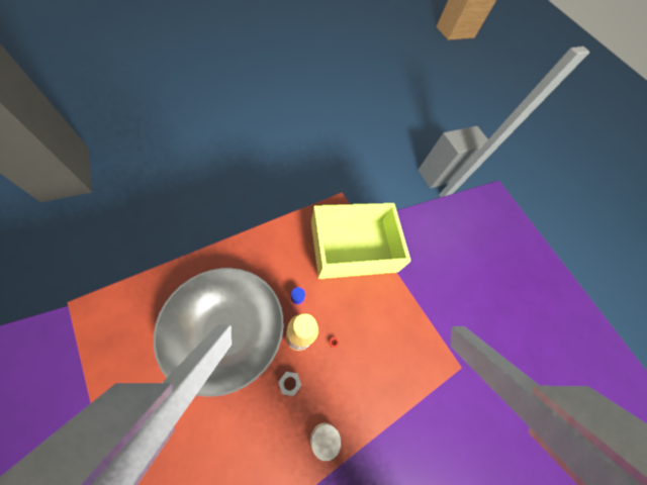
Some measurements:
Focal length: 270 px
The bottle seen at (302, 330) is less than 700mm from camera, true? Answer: Yep.
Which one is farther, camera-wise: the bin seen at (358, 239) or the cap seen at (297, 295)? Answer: Comparing the bin seen at (358, 239) with the cap seen at (297, 295), the object at greater depth is the bin.
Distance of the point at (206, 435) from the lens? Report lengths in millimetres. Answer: From the lens, the point at (206, 435) is about 401mm away.
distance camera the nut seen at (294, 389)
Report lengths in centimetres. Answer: Along the camera's viewing axis, the nut seen at (294, 389) is 42.9cm out.
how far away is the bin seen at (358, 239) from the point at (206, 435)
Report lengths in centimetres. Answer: Measured in 3D, the distance from the point at (206, 435) to the bin seen at (358, 239) is 42.3cm.
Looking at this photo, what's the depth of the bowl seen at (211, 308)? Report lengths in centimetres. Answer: The z-distance from the camera to the bowl seen at (211, 308) is 47.4cm.
